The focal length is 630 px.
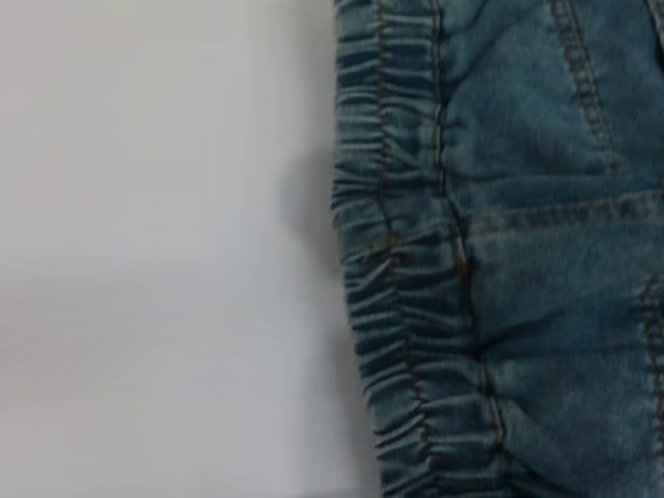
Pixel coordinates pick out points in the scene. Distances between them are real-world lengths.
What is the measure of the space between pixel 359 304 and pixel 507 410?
0.07 meters

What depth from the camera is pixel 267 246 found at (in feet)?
0.85

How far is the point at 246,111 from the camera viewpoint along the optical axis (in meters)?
0.28

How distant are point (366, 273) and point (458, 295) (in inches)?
1.39

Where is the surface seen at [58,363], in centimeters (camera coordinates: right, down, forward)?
(-10.4, 4.3, 24.9)

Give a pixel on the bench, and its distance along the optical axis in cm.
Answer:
[156, 250], 26.2 cm

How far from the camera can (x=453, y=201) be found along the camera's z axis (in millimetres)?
249

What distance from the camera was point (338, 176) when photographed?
0.26 meters

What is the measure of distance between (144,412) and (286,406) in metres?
0.05

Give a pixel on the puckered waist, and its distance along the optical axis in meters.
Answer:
(400, 311), 0.238 meters

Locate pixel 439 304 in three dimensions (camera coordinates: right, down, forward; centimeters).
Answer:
(4.3, 1.9, 23.8)

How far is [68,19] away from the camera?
301mm

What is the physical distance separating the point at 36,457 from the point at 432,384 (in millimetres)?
150

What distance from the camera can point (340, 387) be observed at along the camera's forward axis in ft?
0.79

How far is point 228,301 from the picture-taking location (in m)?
0.25

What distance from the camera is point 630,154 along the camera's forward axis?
0.27 metres
